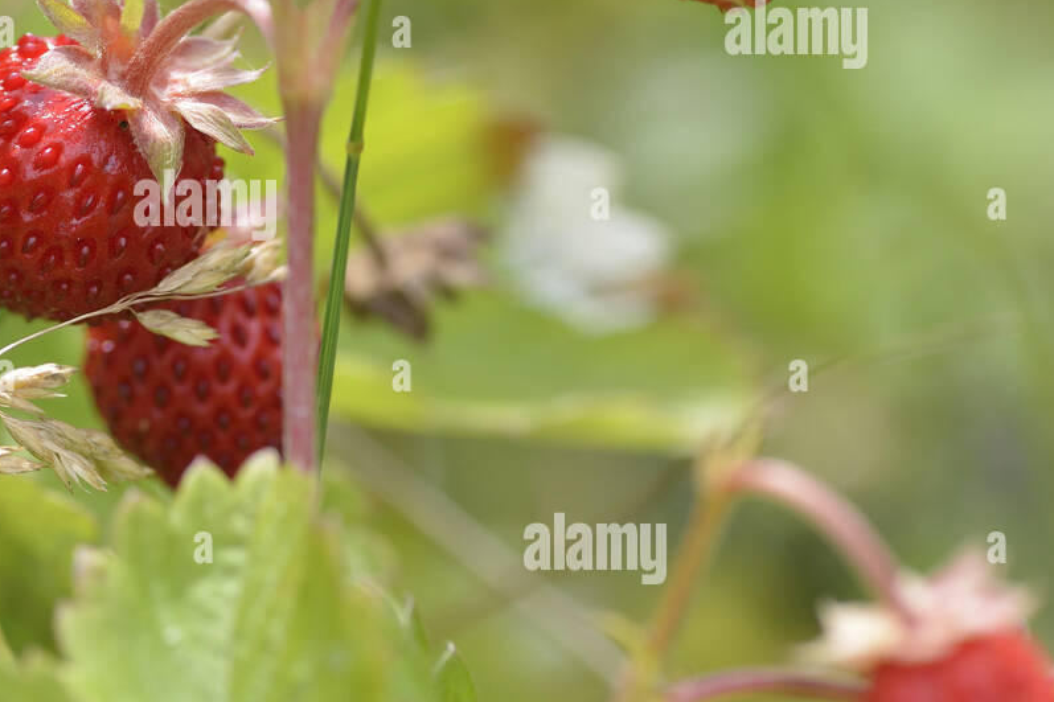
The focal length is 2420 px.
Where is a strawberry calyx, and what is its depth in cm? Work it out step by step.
Pixel: (152, 64)
Endpoints: (39, 5), (273, 124)
Span in the image = √((273 - 39)² + (124 - 5)²) = 263 px
True span ≈ 1.1 cm
Distance = focal length × true span / span in the image = 2420 × 1.1 / 263 = 10.1 cm
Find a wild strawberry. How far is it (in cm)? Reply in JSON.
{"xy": [86, 154], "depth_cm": 10.3}
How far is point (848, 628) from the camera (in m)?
0.092
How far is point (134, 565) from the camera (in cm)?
8.8
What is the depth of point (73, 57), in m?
0.102
